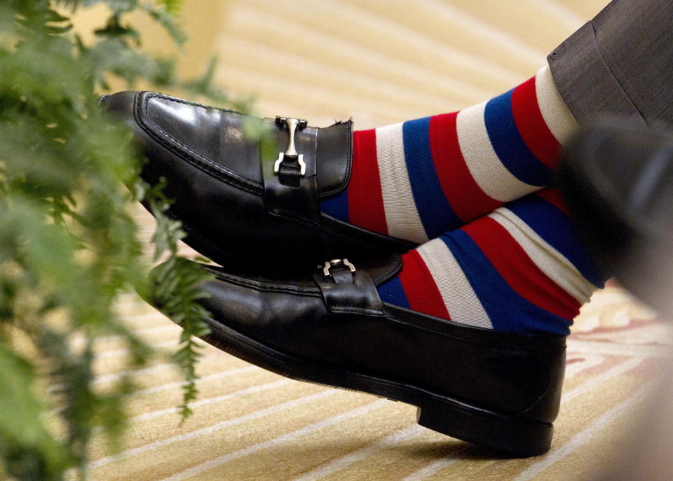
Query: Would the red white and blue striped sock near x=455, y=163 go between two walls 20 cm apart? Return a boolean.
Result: True
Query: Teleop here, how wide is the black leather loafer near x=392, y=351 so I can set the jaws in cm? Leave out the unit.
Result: 9.3
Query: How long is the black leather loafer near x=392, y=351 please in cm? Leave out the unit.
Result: 27.7
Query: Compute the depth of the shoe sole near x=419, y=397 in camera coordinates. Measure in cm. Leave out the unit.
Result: 64.7
